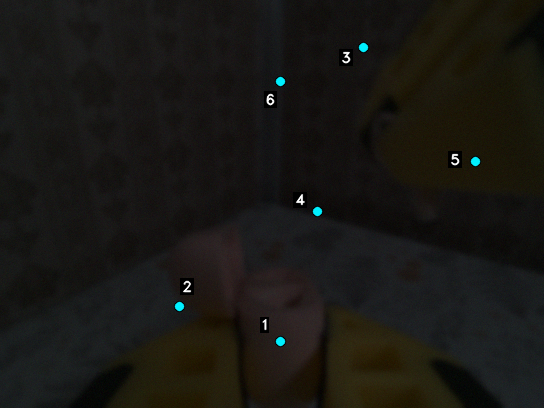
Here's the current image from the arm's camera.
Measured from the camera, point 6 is 0.806m away.
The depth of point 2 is 0.472m.
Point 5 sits 0.075m from the camera.
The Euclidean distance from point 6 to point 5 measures 0.788m.
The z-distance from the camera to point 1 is 0.070m.
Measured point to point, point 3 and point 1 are 0.729m apart.
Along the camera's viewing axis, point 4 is 0.863m out.
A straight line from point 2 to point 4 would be 0.480m long.
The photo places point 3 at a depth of 0.681m.
